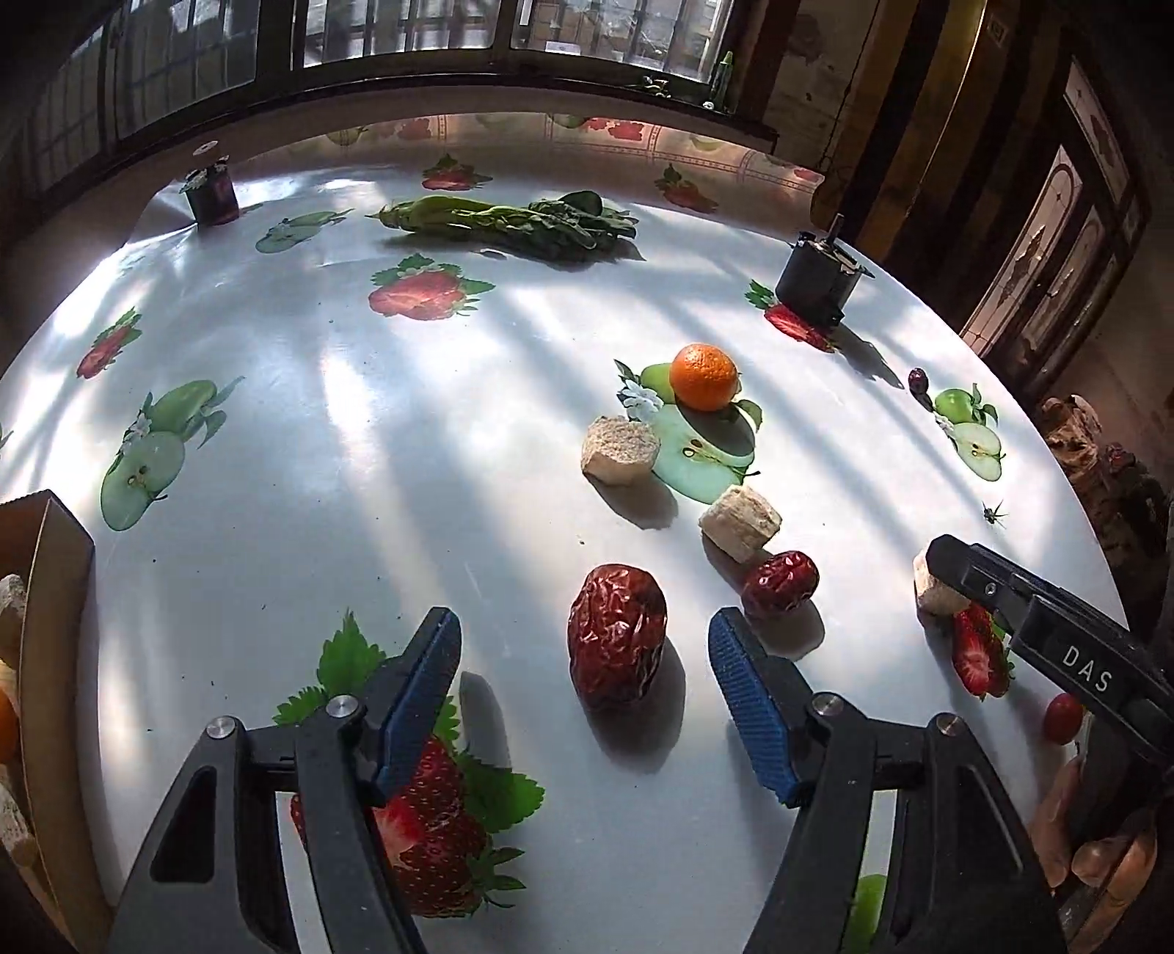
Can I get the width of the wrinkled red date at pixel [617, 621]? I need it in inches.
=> 1.1 in
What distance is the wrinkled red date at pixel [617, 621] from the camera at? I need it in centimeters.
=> 11.7 cm
